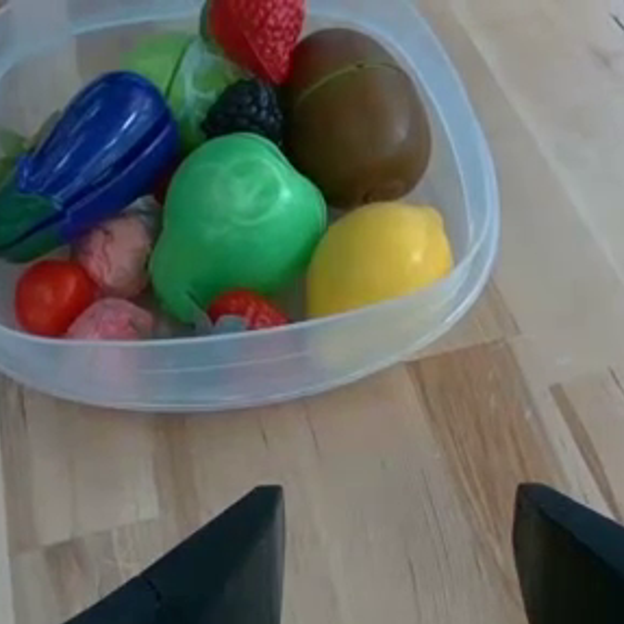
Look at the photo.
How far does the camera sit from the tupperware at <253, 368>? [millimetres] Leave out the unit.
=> 206
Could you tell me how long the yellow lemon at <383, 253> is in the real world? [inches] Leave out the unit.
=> 1.6
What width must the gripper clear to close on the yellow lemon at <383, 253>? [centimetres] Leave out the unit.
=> 2.9
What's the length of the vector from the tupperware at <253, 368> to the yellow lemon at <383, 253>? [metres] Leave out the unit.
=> 0.051
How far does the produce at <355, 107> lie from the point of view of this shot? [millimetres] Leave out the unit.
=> 226
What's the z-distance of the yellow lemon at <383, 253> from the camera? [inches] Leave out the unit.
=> 8.1
